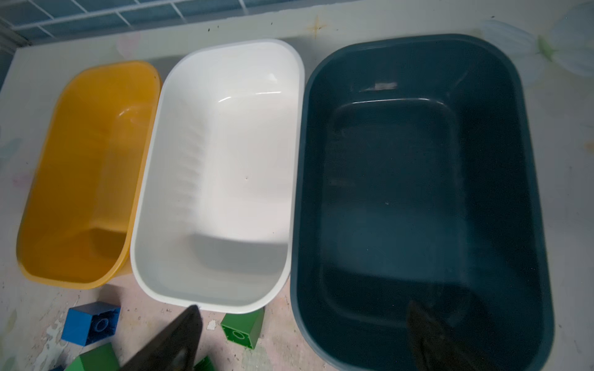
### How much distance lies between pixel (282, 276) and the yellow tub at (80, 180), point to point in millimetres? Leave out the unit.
320

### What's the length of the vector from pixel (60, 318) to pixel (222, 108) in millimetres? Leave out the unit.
353

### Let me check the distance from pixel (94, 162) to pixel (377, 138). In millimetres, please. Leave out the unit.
387

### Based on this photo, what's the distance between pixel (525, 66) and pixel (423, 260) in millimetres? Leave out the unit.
218

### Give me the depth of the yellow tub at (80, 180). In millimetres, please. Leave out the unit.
285

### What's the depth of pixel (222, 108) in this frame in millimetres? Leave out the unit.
281

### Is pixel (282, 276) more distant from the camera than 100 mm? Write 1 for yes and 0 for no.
1

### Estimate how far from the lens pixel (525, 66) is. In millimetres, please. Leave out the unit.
218

